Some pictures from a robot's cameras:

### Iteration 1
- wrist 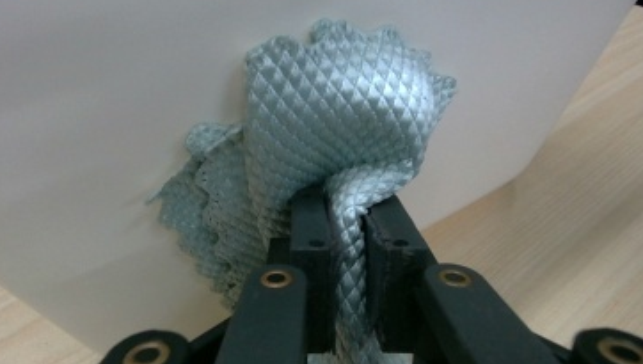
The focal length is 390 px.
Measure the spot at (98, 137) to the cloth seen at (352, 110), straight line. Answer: 0.054 m
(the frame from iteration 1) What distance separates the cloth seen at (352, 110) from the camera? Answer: 0.088 m
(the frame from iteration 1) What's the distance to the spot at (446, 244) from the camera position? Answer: 0.198 m

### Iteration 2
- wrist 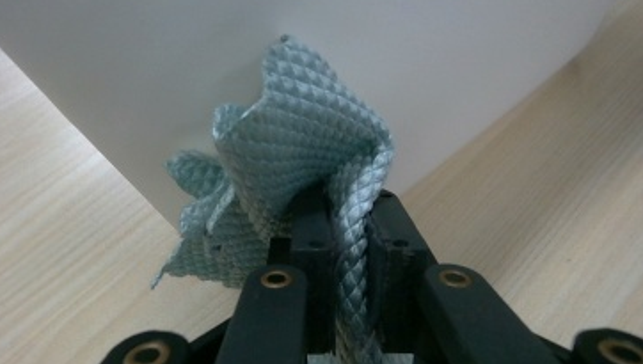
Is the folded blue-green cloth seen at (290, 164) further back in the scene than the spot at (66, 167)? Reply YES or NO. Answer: NO
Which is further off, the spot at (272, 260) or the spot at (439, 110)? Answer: the spot at (439, 110)
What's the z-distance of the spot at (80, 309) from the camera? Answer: 0.179 m

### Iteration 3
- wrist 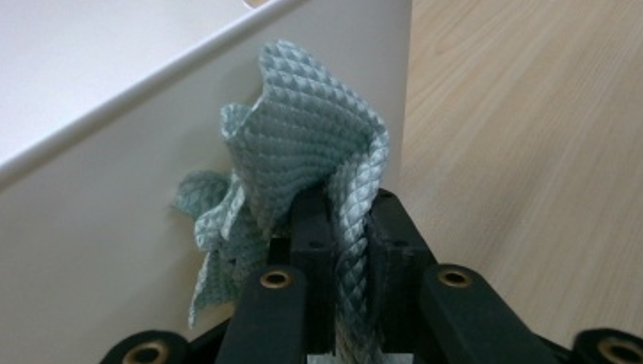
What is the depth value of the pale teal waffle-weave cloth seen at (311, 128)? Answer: 0.090 m

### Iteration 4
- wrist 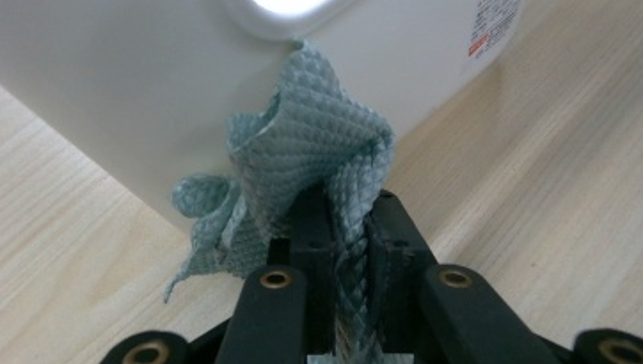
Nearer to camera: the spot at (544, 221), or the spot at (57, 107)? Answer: the spot at (57, 107)
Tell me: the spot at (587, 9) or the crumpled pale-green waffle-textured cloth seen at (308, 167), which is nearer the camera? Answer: the crumpled pale-green waffle-textured cloth seen at (308, 167)
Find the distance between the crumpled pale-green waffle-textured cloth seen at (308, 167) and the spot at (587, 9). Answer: 0.170 m
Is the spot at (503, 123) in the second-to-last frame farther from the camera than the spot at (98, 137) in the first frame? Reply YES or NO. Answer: YES
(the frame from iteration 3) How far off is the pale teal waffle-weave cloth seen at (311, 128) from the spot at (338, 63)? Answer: 0.024 m
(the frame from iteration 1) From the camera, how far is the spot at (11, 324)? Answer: 0.168 m
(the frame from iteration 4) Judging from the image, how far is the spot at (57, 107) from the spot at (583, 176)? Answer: 0.165 m
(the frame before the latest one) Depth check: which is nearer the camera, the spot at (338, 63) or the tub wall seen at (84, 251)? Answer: the tub wall seen at (84, 251)
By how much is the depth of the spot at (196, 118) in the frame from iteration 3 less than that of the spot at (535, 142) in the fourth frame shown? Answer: 0.067 m
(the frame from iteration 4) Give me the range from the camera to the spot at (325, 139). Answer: 0.094 m
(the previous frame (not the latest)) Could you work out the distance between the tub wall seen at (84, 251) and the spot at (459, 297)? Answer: 0.077 m
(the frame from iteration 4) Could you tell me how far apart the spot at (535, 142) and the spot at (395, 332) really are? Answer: 0.110 m
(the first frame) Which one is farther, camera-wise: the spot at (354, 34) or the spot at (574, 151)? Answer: the spot at (574, 151)
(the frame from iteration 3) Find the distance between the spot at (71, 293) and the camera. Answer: 0.085 m
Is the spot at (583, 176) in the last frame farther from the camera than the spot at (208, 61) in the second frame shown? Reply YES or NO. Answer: YES
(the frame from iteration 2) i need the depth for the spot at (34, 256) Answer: 0.201 m
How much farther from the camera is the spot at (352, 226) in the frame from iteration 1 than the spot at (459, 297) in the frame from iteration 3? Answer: 0.026 m
